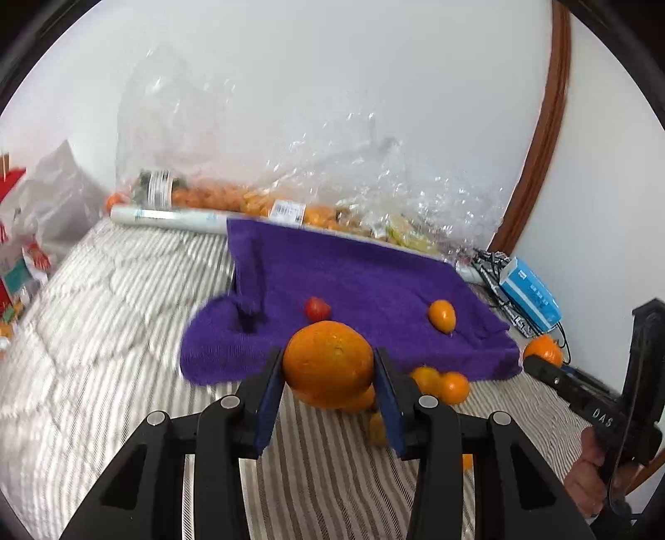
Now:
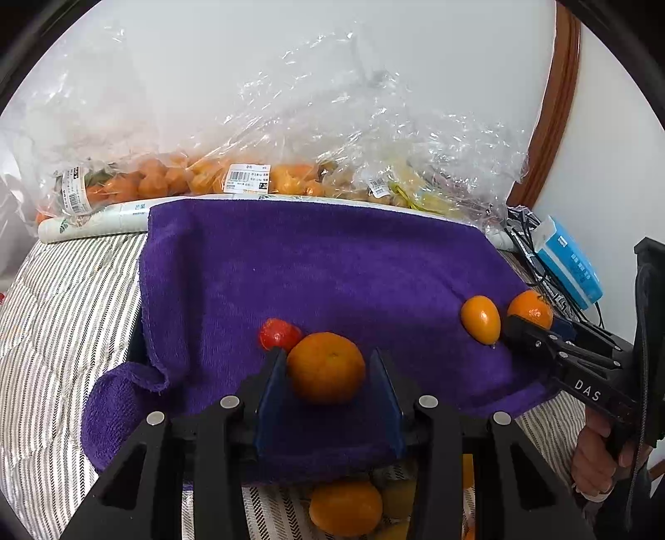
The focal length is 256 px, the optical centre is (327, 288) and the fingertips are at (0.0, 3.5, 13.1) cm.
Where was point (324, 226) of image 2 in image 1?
[339, 251]
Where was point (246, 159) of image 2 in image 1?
[287, 197]
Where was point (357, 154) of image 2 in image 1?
[365, 204]
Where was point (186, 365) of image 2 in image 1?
[259, 307]
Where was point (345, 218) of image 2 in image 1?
[353, 248]
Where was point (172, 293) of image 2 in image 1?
[251, 267]
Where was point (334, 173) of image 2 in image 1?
[347, 216]
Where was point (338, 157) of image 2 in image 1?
[351, 205]
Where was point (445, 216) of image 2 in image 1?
[425, 253]
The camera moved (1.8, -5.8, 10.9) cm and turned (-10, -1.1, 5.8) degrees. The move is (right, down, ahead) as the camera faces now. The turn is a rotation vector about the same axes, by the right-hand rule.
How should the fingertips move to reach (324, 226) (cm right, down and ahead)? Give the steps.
Match in image 1: (339, 251)
Lens distortion: too large to triangulate
Estimated depth ≈ 23.2 cm
Right of the camera = (x - centre x) × depth / focal length = (324 - 327) × 23.2 / 256 = -0.3 cm
Down from the camera = (y - centre y) × depth / focal length = (226 - 288) × 23.2 / 256 = -5.6 cm
From the fingertips = (right, down, depth) - fingertips = (-0.3, -5.6, 23.2) - (0.0, 3.5, 13.1) = (-0.3, -9.1, 10.1) cm
Between the fingers? no
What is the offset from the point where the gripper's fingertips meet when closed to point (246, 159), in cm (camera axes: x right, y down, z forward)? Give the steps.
Match in image 1: (287, 197)
Lens distortion: too large to triangulate
Estimated depth ≈ 26.8 cm
Right of the camera ≈ -9.8 cm
Down from the camera ≈ -15.5 cm
From the fingertips = (right, down, depth) - fingertips = (-9.8, -15.5, 26.8) - (0.0, 3.5, 13.1) = (-9.8, -19.0, 13.7) cm
Between the fingers? no
